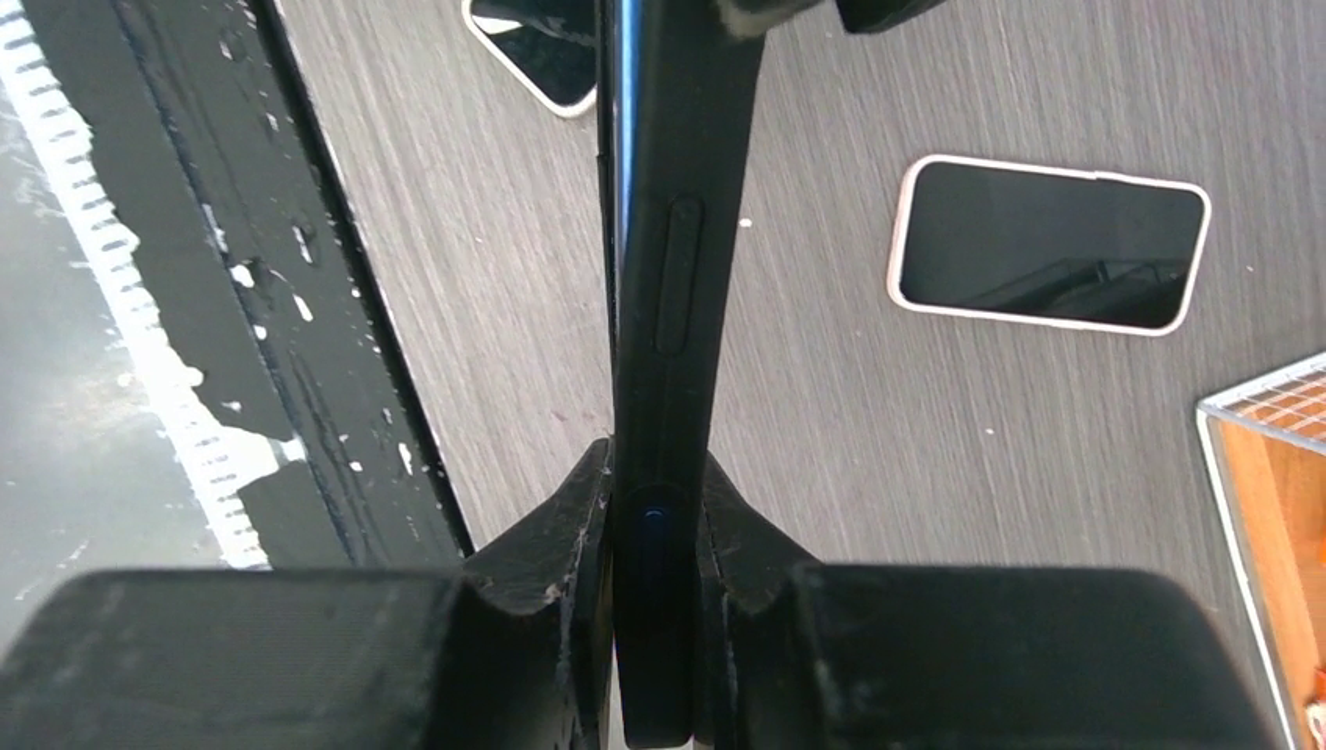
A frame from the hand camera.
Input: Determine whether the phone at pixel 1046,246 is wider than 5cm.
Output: Yep.
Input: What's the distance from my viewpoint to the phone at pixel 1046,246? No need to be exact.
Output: 34cm.
